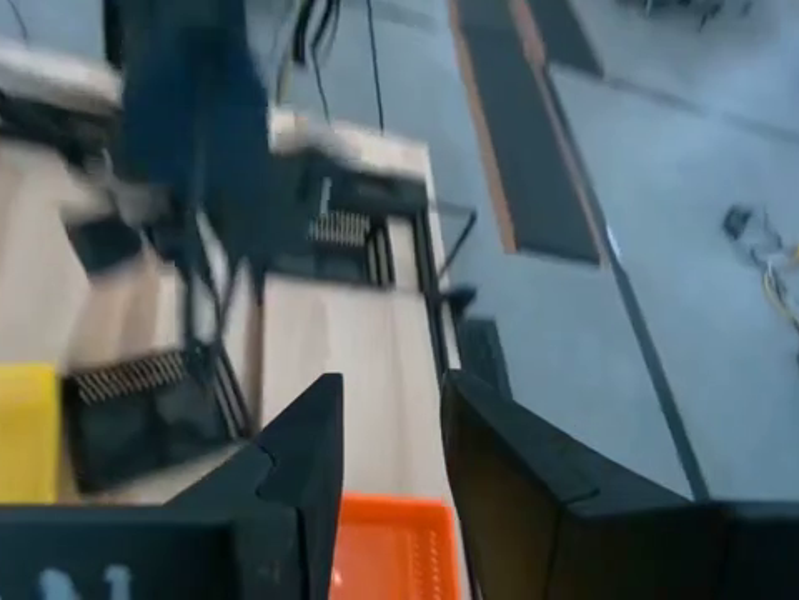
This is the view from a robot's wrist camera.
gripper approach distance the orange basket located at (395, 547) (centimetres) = 27.6
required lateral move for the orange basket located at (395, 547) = right
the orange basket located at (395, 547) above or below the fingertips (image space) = below
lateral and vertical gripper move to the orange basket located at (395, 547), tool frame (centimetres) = 3.6 right, then 32.1 down
